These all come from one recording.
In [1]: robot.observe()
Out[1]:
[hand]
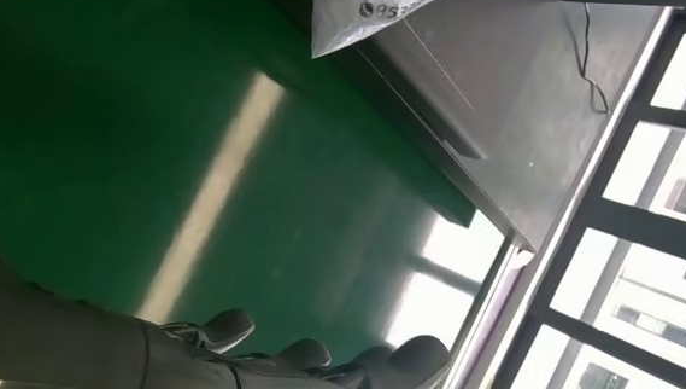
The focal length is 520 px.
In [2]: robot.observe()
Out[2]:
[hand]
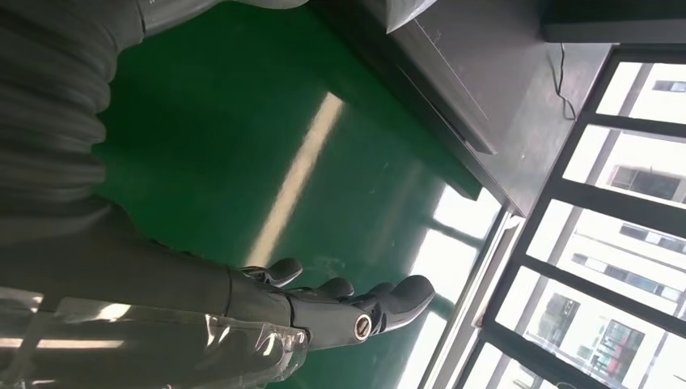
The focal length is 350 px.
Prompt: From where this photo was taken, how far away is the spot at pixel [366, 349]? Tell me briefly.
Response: 53.3cm.

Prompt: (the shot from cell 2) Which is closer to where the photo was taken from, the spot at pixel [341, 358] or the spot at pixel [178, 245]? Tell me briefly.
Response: The spot at pixel [178, 245] sits closer.

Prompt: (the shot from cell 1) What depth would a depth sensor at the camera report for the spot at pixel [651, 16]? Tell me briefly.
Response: The spot at pixel [651, 16] sits about 71.1cm away.

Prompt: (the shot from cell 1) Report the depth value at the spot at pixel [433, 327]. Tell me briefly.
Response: Close to 65.8cm.

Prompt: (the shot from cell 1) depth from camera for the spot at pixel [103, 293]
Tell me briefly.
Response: That's 31.8cm.

